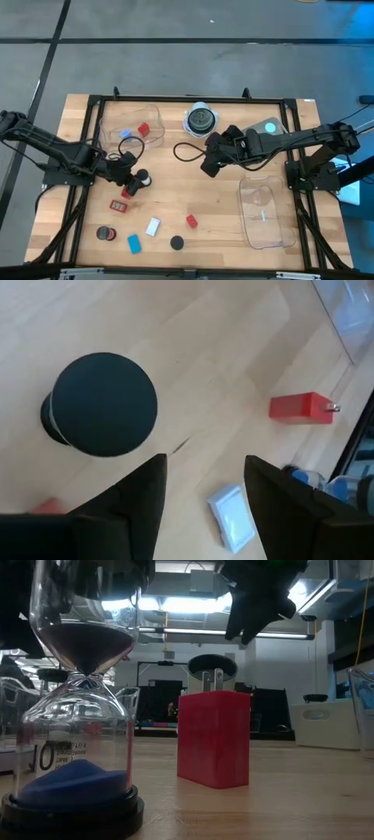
Is the small black-capped hourglass at [104, 405] within a radius of 3 cm around the gripper fingertips? Nope.
